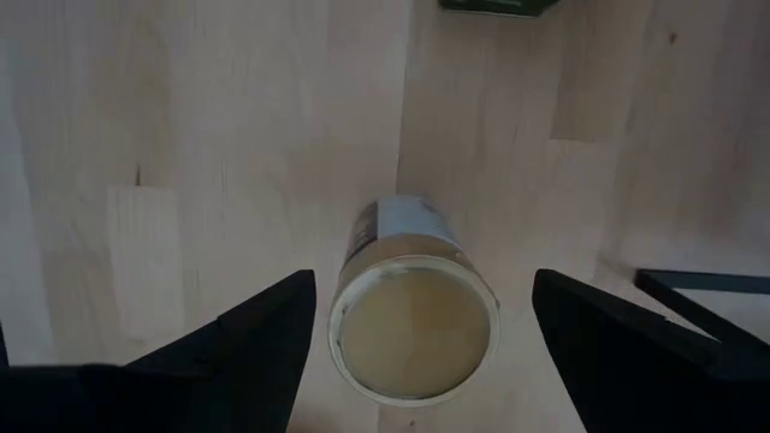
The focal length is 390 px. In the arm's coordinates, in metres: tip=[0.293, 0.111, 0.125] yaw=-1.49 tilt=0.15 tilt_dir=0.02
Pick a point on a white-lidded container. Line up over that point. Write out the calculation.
White-lidded container: at (415, 308)
Going straight down, the gripper lands at: (420, 266)
Gap right in the picture ≈ -0.001 m
Gap up in the picture ≈ -0.014 m
Picture right, in the arm's axes = (cos(yaw), sin(yaw)) = (cos(-1.49), sin(-1.49)) = (0.081, -0.997)
Picture up, in the arm's axes = (-sin(yaw), cos(yaw)) = (0.997, 0.081)
Move = gap right * picture right + gap up * picture up = -0.001 * (0.081, -0.997) + (-0.014) * (0.997, 0.081) = (-0.014, 0.000) m
New position = tip + move = (0.293, 0.111) + (-0.014, 0.000) = (0.279, 0.111) m
Length of the move = sqrt((-0.014)^2 + 0.000^2) = 0.014 m
Lined up to begin with (within 0.02 m)? 0.014 < 0.02, so yes
